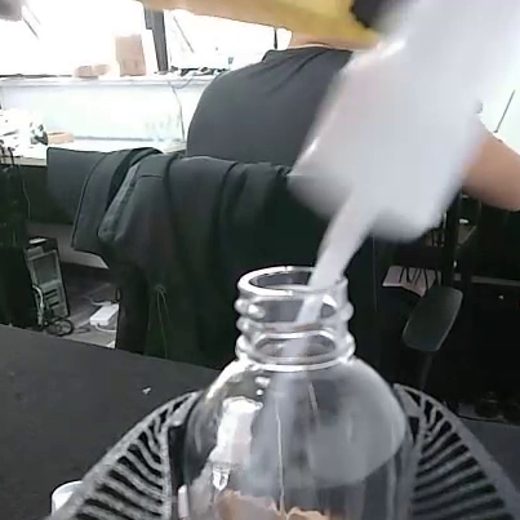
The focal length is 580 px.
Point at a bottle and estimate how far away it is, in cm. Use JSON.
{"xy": [298, 452], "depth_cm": 10.7}
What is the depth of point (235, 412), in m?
0.111
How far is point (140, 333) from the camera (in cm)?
76.5
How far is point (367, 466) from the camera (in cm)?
10.8
